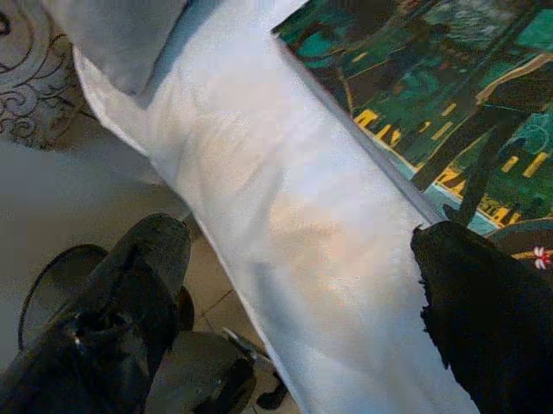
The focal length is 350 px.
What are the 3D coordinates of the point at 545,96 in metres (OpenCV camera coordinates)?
(0.093, -0.037, 0.119)

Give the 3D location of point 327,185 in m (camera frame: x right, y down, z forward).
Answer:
(0.025, -0.008, 0.164)

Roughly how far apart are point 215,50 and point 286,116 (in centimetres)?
9.1

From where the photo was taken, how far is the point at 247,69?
221mm

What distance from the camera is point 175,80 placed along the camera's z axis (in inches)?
10.55

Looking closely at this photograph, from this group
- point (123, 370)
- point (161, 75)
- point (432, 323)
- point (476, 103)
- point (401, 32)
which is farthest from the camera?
point (161, 75)

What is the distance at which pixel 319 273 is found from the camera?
0.153 meters

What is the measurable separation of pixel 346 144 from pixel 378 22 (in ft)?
0.207

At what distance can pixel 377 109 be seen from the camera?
0.496 feet

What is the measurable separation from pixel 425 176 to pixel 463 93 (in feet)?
0.121

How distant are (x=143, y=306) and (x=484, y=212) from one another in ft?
0.342

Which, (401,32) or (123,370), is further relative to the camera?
(401,32)

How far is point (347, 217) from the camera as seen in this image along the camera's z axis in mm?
152

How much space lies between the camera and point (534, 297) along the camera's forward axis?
6.4 centimetres

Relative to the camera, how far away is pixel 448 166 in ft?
0.405

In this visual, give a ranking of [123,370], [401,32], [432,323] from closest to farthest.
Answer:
[123,370] → [432,323] → [401,32]

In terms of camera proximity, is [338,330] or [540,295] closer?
[540,295]

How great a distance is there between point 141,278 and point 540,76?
14.5 centimetres

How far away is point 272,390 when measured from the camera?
628mm

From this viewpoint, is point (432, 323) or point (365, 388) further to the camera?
point (365, 388)

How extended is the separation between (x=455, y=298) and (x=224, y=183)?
15.8 centimetres

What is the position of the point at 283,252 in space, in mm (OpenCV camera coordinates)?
(4, 24, 172)

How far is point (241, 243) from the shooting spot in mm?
199
